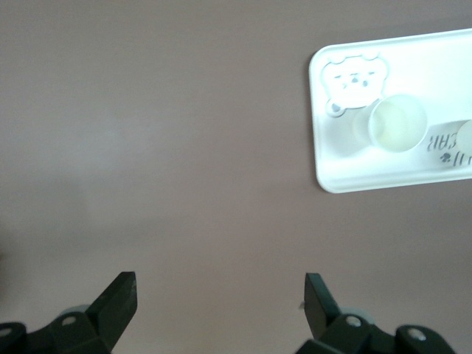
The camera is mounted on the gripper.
### How far is the cup located at (x=392, y=125) from the end effector fingertips?
A. 1085mm
B. 244mm
C. 660mm
D. 401mm
D

